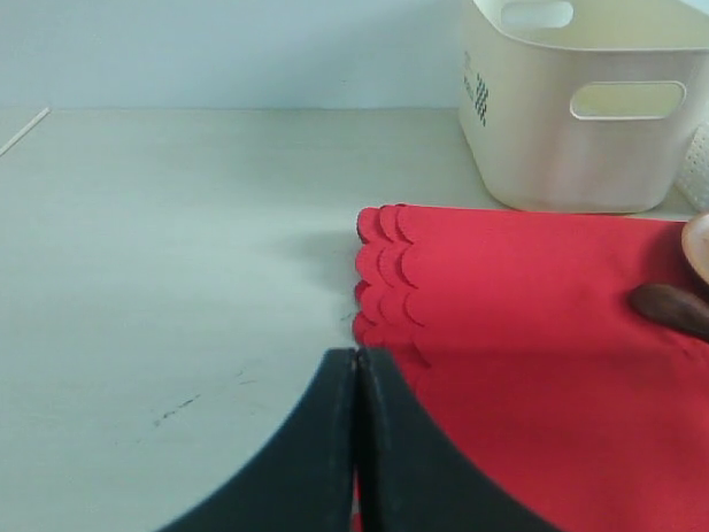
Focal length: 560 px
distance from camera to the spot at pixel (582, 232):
432 millimeters
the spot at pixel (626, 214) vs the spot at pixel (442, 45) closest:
the spot at pixel (626, 214)
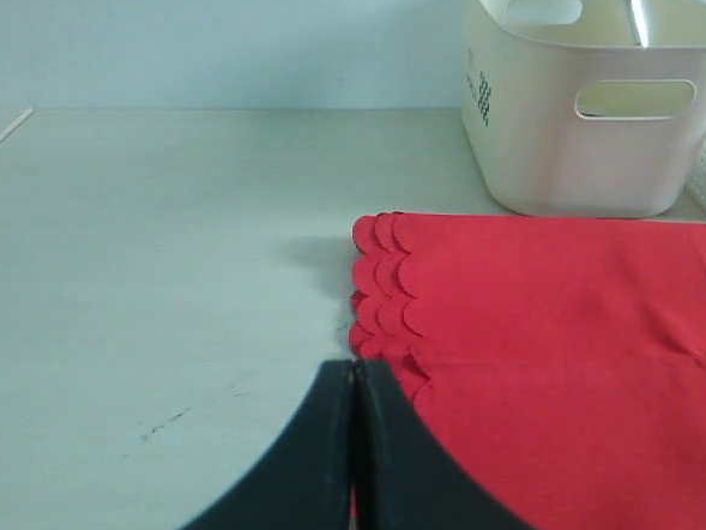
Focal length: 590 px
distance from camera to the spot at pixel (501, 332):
367 millimeters
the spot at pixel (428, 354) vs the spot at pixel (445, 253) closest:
the spot at pixel (428, 354)
